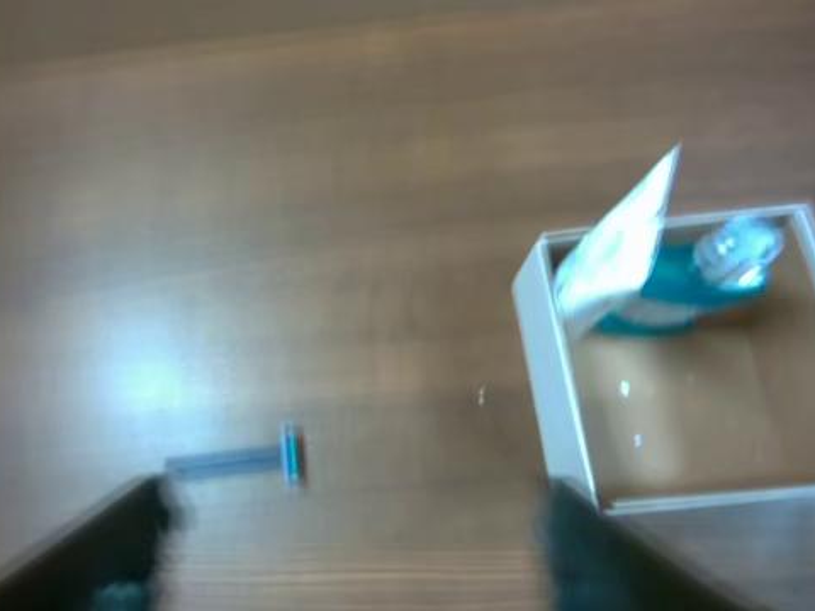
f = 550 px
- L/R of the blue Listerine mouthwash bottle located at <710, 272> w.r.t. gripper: right
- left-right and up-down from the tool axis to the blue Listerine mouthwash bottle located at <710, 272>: 0.21 m to the right and 0.05 m down
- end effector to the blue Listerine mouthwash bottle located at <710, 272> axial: 0.23 m
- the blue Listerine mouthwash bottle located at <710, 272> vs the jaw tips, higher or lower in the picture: higher
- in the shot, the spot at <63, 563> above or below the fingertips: below
